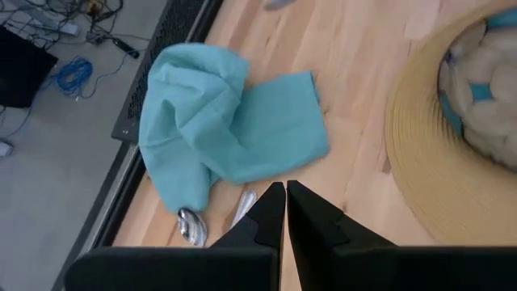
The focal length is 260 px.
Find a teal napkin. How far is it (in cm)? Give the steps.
Pixel: (227, 121)
Edges: (140, 148), (310, 73)
Apparent size = √((310 − 140)² + (148 − 73)²) = 186 px
Real size ≈ 27.9 cm
Distance from the camera = focal length × real size ÷ apparent size = 260 × 27.9 ÷ 186 = 39.0 cm
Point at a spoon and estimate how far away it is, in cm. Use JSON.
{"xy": [192, 225], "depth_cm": 36.9}
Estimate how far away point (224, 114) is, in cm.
35.4
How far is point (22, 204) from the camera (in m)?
1.67
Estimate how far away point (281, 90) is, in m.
0.38
